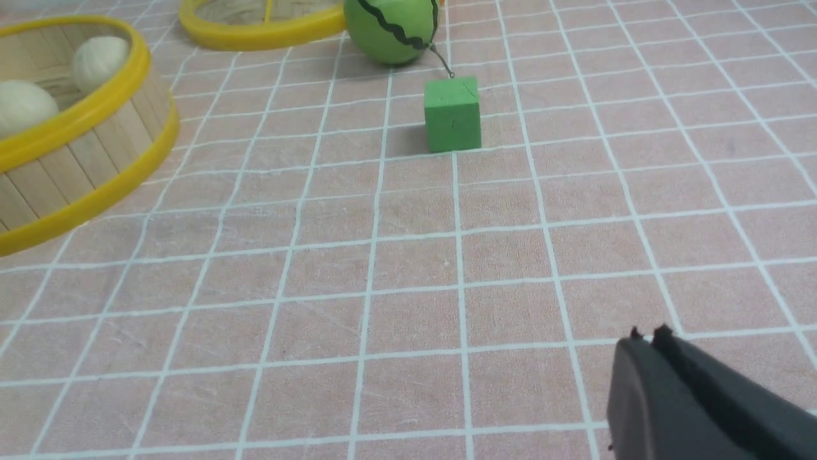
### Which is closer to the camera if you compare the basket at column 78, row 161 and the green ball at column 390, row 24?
basket

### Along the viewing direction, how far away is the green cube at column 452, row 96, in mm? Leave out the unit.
382

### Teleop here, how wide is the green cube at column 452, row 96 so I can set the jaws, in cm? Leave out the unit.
3.6

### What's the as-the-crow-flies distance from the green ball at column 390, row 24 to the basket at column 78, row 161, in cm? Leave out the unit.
24.0

